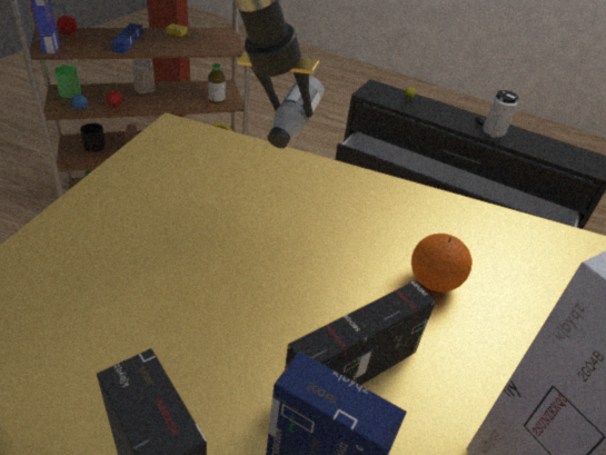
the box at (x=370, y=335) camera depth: 54.3 centimetres
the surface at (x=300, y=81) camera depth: 68.1 centimetres
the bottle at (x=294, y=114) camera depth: 72.7 centimetres
